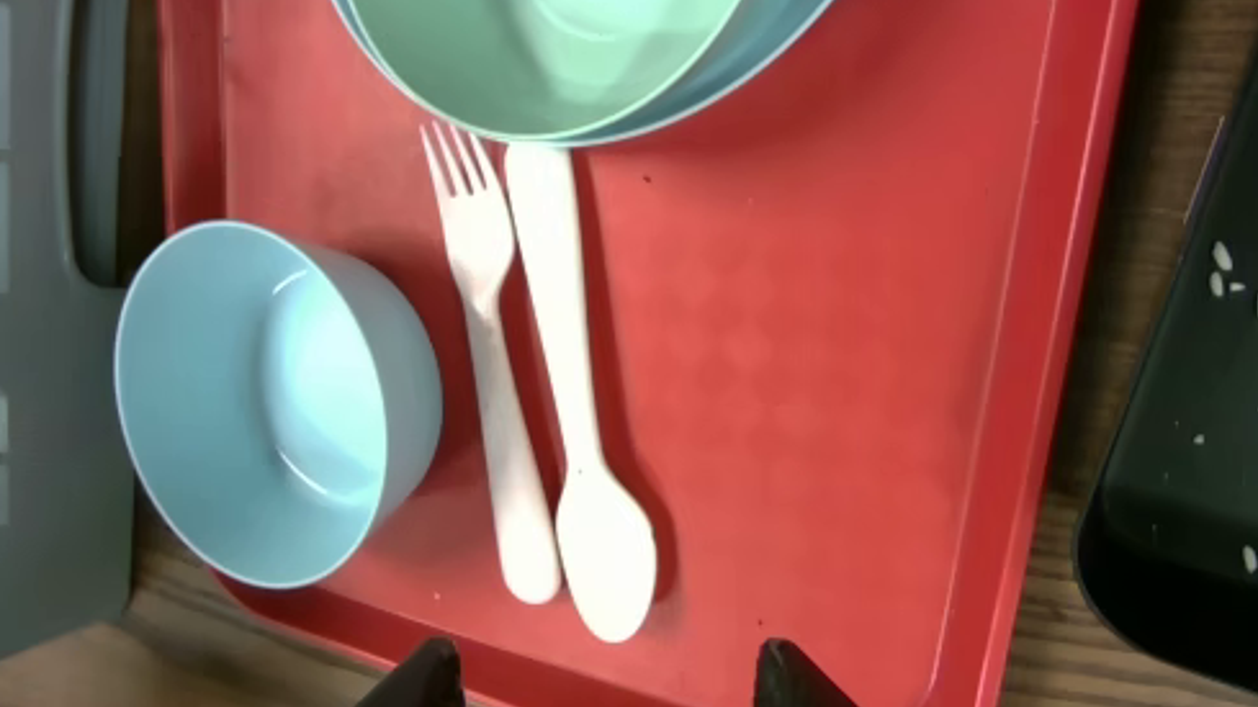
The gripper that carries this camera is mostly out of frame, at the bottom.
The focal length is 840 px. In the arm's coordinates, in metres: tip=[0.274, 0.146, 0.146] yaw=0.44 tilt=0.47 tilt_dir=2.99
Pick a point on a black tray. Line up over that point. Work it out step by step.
Black tray: at (1251, 384)
Spot straight below the gripper: (822, 411)
Offset right in the picture: about 0.097 m
Offset up in the picture: about 0.016 m
Picture right, in the arm's axes = (cos(yaw), sin(yaw)) = (cos(0.44), sin(0.44)) = (0.905, 0.426)
Picture up, in the arm's axes = (-sin(yaw), cos(yaw)) = (-0.426, 0.905)
Move = offset right * picture right + offset up * picture up = 0.097 * (0.905, 0.426) + 0.016 * (-0.426, 0.905) = (0.081, 0.056) m
Goal = tip + move = (0.274, 0.146) + (0.081, 0.056) = (0.355, 0.202) m
Length of the move = sqrt(0.081^2 + 0.056^2) = 0.098 m
Already lined up (within 0.02 m)? 0.098 >= 0.02, so no
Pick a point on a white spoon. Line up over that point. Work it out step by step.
White spoon: at (605, 536)
Spot straight below the gripper: (822, 411)
Offset right in the picture: about -0.063 m
Offset up in the picture: about -0.044 m
Picture right, in the arm's axes = (cos(yaw), sin(yaw)) = (cos(0.44), sin(0.44)) = (0.905, 0.426)
Picture up, in the arm's axes = (-sin(yaw), cos(yaw)) = (-0.426, 0.905)
Move = offset right * picture right + offset up * picture up = -0.063 * (0.905, 0.426) + (-0.044) * (-0.426, 0.905) = (-0.038, -0.067) m
Goal = tip + move = (0.274, 0.146) + (-0.038, -0.067) = (0.236, 0.079) m
Length of the move = sqrt((-0.038)^2 + (-0.067)^2) = 0.077 m
Already lined up (within 0.02 m)? 0.077 >= 0.02, so no
